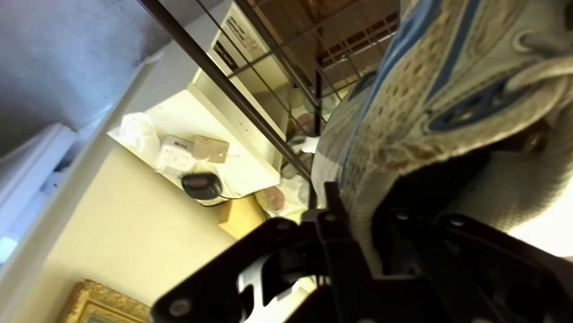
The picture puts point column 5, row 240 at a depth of 141.7 cm.
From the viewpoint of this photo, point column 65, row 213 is 88.2 cm away.
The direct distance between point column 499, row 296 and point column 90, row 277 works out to 96.6 cm.
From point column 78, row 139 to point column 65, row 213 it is 105.8 cm.
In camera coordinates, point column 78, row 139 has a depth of 176.0 cm.
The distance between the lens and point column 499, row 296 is 10.3 cm.
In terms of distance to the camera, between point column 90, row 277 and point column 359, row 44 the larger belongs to point column 90, row 277.
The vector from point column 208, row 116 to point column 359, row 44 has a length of 47.2 cm.
